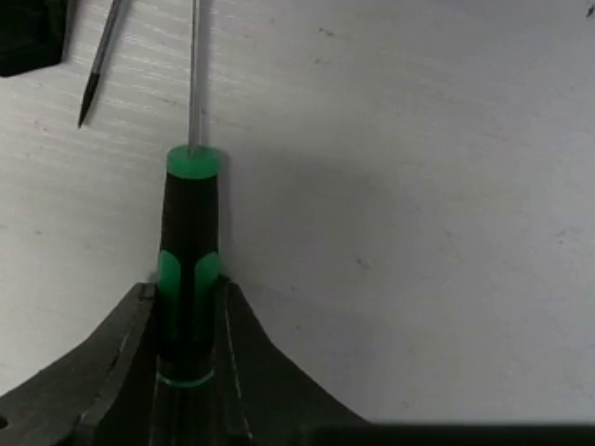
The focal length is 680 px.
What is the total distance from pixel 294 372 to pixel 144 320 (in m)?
0.03

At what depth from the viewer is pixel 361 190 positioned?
0.438 ft

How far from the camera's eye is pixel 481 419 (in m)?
0.16

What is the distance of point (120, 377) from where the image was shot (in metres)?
0.09

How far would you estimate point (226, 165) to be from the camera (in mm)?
132

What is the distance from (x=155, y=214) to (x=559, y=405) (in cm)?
9.8

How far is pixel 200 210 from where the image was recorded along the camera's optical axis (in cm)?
13.0

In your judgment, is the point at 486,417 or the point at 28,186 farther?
the point at 486,417

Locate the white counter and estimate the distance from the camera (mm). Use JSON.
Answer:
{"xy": [493, 111], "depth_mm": 125}

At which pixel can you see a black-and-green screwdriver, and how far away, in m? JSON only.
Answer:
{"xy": [189, 207], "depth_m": 0.129}

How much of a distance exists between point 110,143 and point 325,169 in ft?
0.14

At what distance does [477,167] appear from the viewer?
0.13 m

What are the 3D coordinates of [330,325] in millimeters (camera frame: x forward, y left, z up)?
(149, -7, -22)

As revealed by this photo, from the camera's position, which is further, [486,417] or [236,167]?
[486,417]

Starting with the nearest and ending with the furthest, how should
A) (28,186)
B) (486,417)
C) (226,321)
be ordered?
(226,321) → (28,186) → (486,417)

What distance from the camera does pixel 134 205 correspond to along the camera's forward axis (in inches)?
5.42

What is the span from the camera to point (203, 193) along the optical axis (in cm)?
12.9

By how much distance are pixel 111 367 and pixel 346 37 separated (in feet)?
0.22

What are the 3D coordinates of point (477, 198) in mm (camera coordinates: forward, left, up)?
(133, -34, 5)
